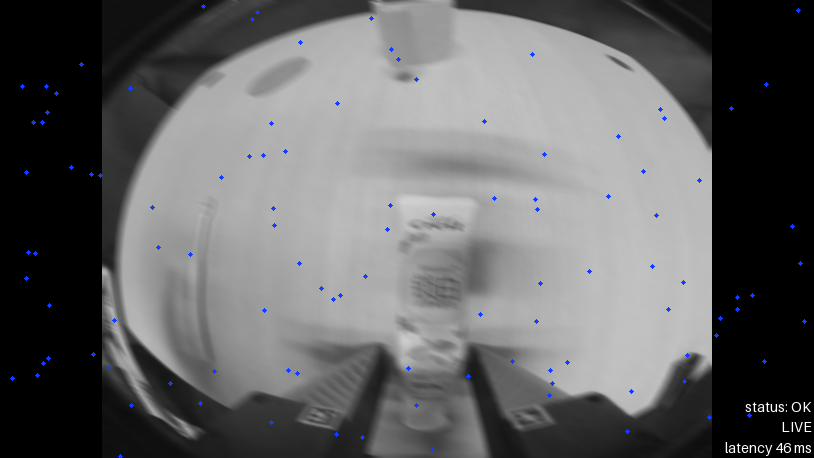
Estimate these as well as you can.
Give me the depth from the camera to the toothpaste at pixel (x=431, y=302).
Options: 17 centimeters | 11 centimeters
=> 11 centimeters
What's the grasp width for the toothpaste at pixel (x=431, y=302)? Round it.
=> 3 centimeters
